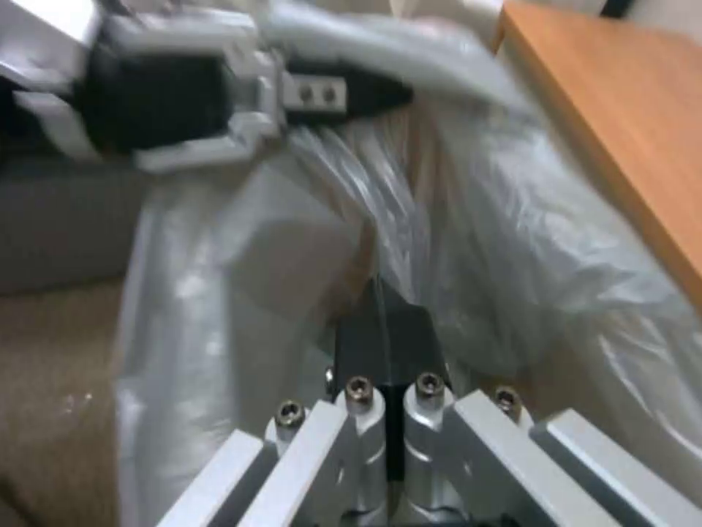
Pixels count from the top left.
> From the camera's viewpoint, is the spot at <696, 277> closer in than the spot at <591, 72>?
Yes
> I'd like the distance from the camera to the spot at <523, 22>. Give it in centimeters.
Around 35.7cm
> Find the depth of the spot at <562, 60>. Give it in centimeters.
Around 33.4cm
